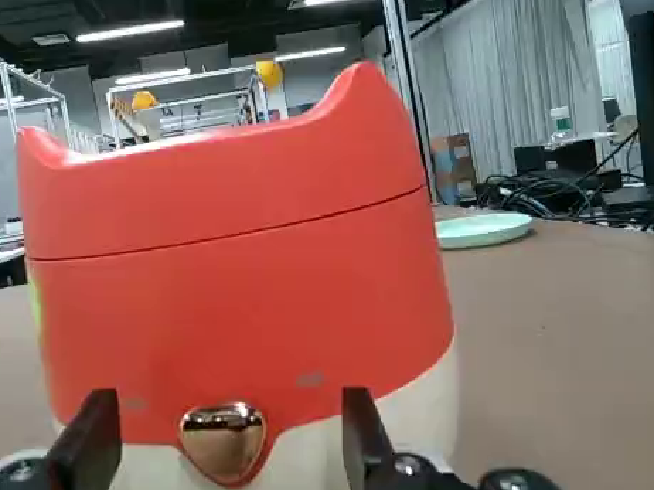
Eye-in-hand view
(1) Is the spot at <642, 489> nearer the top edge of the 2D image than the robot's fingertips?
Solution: no
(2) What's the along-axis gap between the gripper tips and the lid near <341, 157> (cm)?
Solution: 2.3
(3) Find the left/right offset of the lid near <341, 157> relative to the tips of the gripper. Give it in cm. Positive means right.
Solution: 3.3
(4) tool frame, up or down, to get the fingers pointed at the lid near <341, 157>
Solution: up
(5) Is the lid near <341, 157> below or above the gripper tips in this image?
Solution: above
